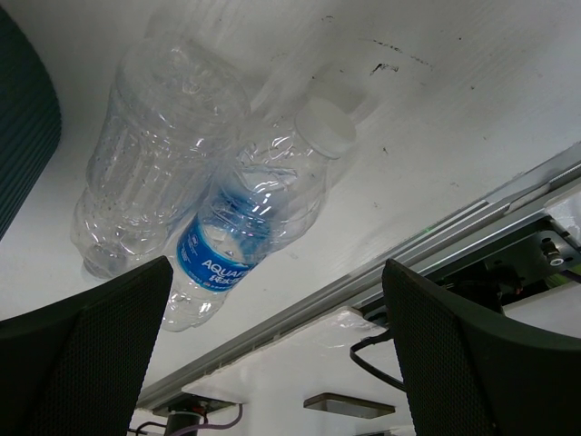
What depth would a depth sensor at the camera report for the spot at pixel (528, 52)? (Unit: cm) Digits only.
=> 18.0
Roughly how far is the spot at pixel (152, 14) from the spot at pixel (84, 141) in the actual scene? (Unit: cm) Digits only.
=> 10.4
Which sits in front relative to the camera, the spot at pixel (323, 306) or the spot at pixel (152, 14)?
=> spot at pixel (152, 14)
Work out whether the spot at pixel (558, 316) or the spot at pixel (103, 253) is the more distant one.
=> spot at pixel (558, 316)
